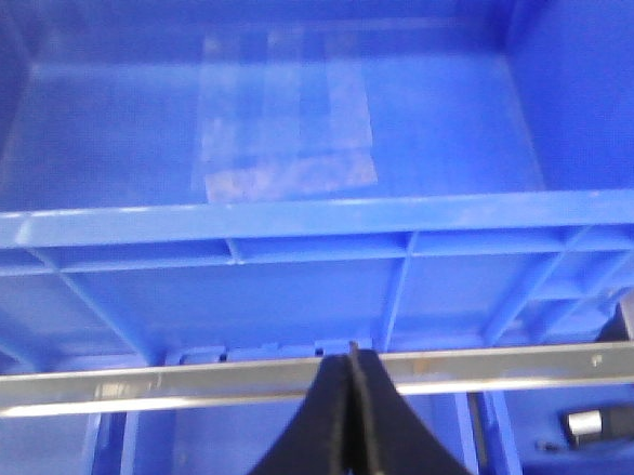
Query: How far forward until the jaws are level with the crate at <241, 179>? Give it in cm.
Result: 27.5 centimeters
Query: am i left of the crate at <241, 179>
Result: no
